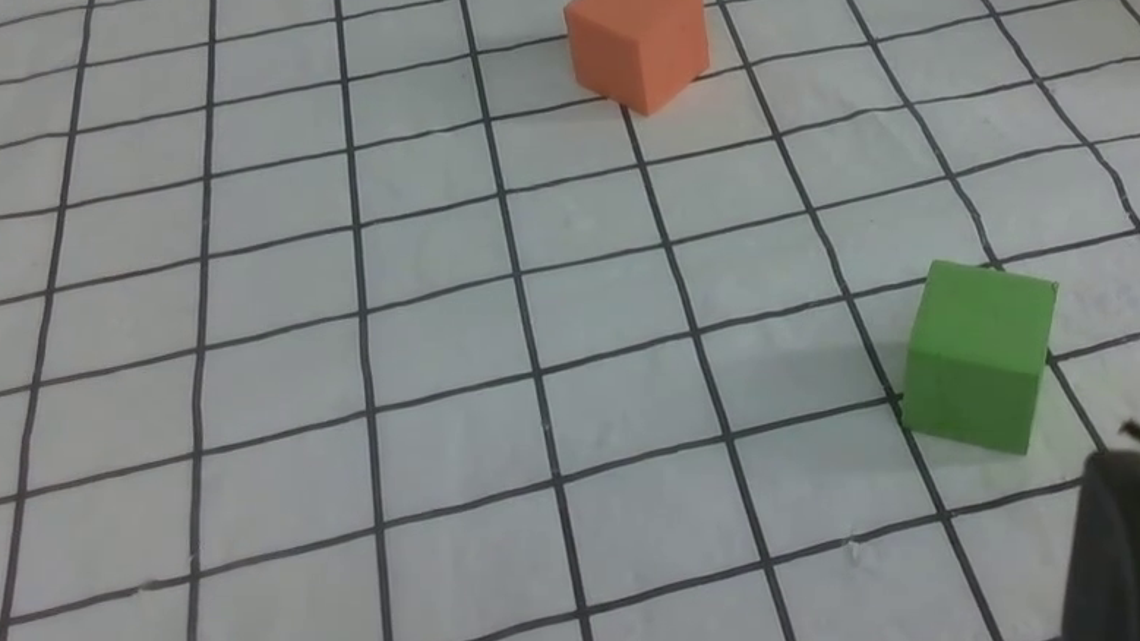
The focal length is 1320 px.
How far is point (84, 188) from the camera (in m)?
0.461
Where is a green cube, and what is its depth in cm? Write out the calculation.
Position in the image: (984, 312)
Opposite edges: (959, 439), (994, 271)
Span in pixels = √((994 − 959)² + (439 − 271)²) = 172 px
Actual span ≈ 4.6 cm
Distance = focal length × actual span ÷ span in pixels = 1320 × 4.6 ÷ 172 = 35.3 cm
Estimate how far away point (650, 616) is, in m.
0.328
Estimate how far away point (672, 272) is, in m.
0.412
